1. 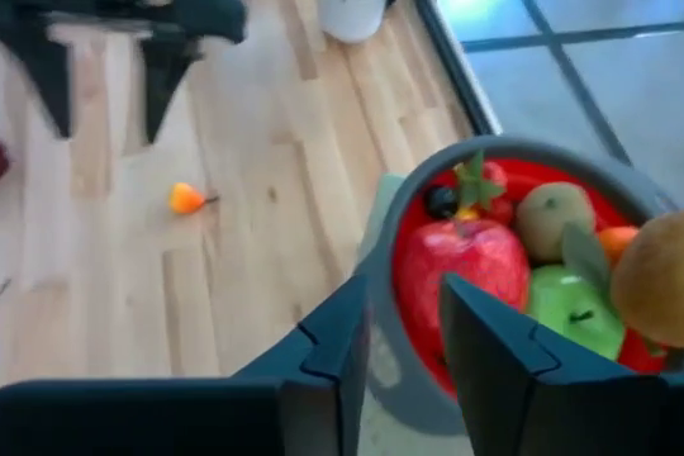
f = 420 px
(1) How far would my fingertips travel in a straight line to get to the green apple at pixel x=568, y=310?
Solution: Around 17.6 cm.
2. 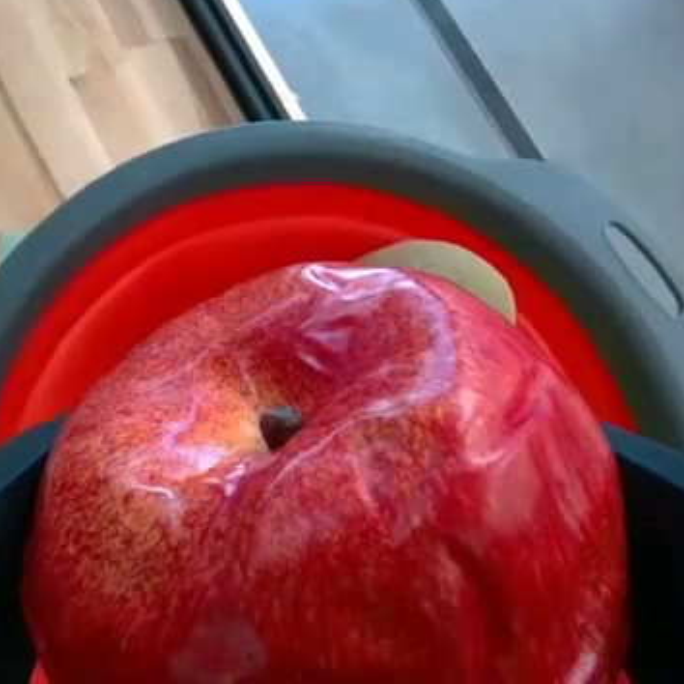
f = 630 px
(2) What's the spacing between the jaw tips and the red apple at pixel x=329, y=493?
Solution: Around 4.4 cm.
